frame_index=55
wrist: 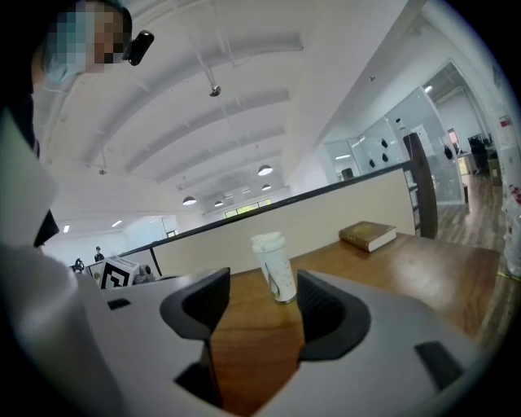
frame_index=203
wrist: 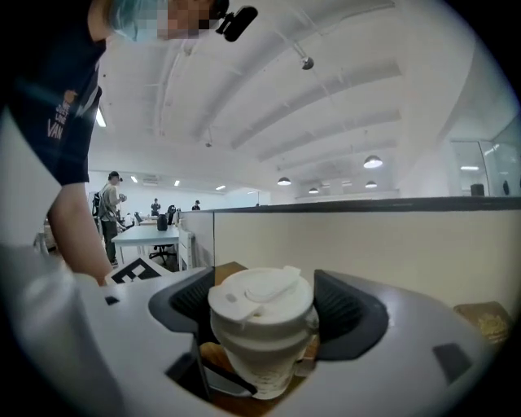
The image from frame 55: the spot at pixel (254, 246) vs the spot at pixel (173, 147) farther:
The spot at pixel (173, 147)
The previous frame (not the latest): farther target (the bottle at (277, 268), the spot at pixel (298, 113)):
The spot at pixel (298, 113)
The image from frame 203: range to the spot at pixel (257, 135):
3745 mm
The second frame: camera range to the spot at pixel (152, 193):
3861 mm
